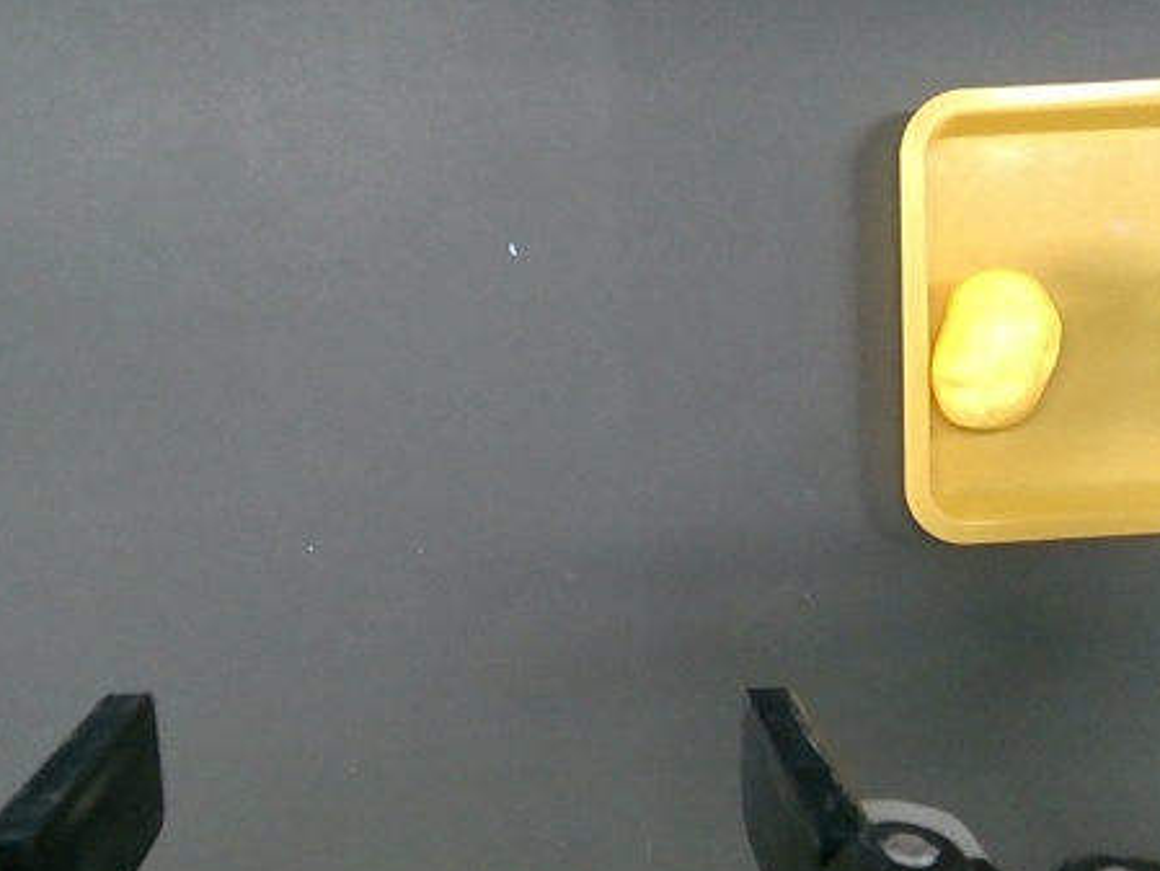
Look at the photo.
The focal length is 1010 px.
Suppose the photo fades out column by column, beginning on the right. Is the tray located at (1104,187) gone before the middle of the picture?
yes

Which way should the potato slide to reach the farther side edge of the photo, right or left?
left

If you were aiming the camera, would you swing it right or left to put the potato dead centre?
right

